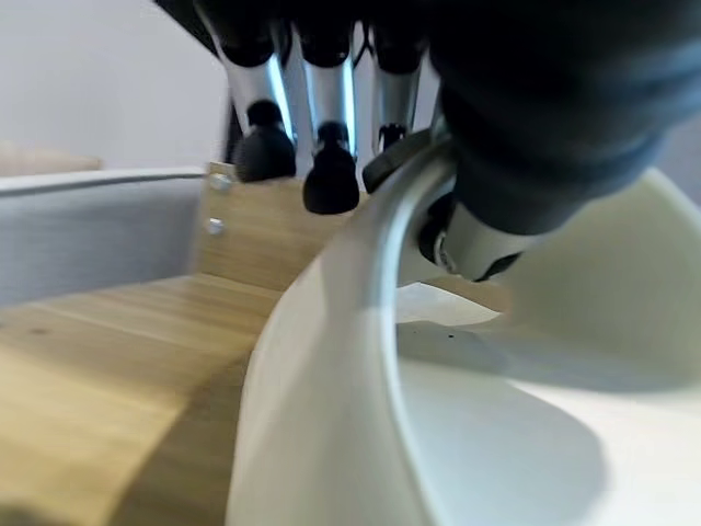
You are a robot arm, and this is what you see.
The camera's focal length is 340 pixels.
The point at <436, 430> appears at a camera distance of 11.5cm.
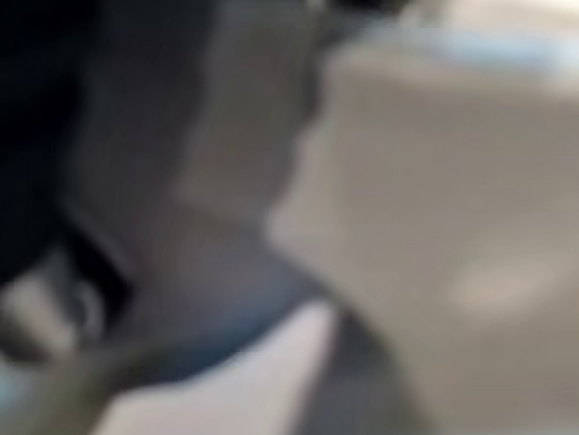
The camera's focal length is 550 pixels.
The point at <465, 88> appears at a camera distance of 10.5cm.
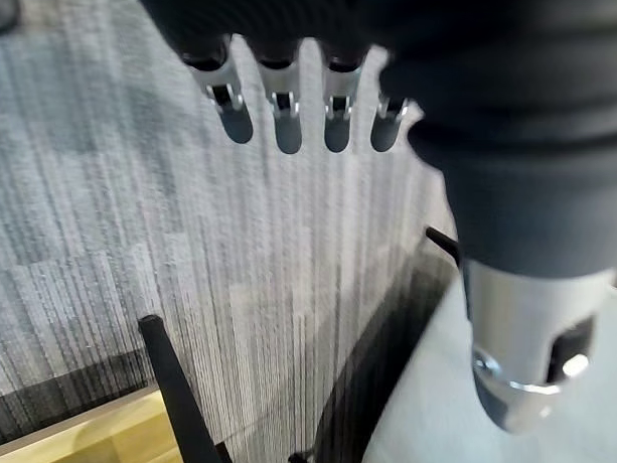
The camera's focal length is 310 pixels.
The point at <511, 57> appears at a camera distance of 4.8cm.
